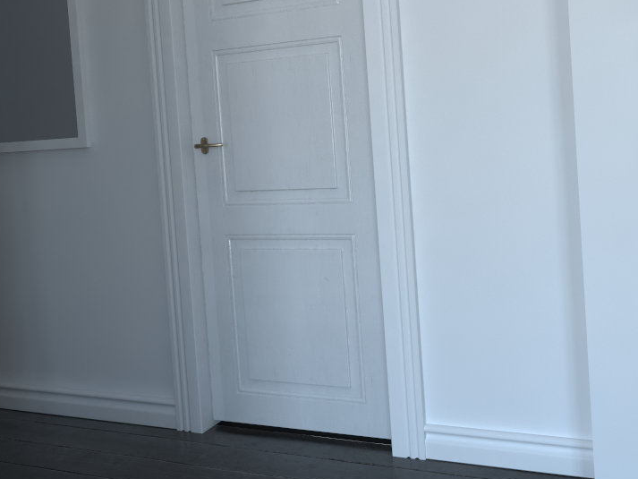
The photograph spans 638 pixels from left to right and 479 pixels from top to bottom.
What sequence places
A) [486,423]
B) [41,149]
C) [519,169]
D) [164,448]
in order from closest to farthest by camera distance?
[519,169]
[486,423]
[164,448]
[41,149]

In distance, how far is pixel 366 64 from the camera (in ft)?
9.00

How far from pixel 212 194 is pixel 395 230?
81 cm

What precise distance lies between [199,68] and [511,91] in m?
1.24

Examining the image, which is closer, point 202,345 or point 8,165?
point 202,345

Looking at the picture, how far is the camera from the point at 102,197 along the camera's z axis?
3288 mm

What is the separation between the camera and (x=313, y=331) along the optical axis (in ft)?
9.87

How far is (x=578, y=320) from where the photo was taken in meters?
2.52

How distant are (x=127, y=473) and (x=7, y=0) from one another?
78.7 inches

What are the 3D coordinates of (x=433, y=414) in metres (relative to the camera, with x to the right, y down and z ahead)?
(0.40, 0.60, 2.79)

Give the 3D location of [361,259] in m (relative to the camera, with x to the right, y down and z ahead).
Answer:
(0.15, 0.07, 2.88)

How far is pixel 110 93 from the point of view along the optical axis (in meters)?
3.19

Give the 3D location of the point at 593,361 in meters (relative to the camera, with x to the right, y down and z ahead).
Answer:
(0.80, 0.35, 2.32)

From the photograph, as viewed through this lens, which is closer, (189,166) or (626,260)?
(626,260)

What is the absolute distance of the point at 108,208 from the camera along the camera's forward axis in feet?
10.8

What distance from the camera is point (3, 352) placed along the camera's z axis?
3.67 metres

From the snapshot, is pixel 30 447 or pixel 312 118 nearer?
pixel 312 118

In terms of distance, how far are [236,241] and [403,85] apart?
3.06ft

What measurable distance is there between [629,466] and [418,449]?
736 mm

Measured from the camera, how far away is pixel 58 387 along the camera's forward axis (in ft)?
11.6

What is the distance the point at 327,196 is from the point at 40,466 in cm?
144

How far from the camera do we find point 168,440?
3.17m

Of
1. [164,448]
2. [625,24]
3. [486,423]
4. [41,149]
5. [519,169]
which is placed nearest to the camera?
[625,24]
